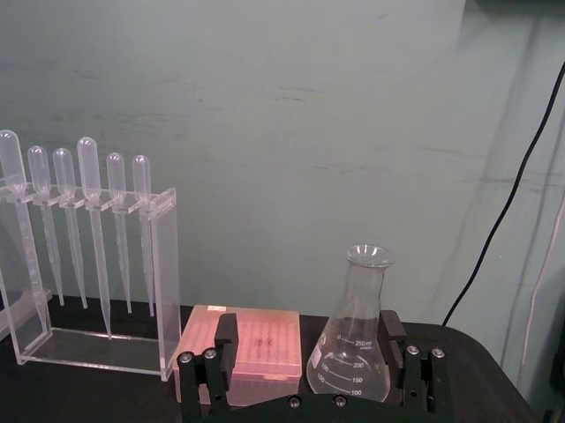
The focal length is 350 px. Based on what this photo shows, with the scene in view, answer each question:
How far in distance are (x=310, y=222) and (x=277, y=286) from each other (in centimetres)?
17.2

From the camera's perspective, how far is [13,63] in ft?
2.076

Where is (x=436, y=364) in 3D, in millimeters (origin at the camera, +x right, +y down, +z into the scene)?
(58, 58, 130)

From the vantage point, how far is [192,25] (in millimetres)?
596

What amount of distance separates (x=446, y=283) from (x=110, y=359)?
0.690 meters

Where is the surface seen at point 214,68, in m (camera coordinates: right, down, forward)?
(-0.121, -0.259, 0.621)

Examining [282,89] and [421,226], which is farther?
[421,226]

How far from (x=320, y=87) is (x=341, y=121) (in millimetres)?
73

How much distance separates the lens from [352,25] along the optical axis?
590 millimetres

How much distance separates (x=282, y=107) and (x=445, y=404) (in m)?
0.589

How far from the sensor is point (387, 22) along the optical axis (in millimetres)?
587

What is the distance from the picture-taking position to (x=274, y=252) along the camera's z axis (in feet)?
2.467

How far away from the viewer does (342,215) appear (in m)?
0.719

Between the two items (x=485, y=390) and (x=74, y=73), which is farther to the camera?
(x=74, y=73)

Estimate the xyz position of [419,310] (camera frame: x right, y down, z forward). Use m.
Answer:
(0.322, 0.231, 0.808)

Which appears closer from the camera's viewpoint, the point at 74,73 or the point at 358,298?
the point at 358,298

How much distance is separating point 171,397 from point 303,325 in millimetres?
177

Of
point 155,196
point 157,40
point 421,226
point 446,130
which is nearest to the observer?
point 155,196

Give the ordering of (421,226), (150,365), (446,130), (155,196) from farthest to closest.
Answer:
1. (421,226)
2. (446,130)
3. (150,365)
4. (155,196)

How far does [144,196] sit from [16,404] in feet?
0.726

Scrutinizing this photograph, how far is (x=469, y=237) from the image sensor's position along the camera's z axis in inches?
28.88

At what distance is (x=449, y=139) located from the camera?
26.01 inches

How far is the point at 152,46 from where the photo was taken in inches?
24.08
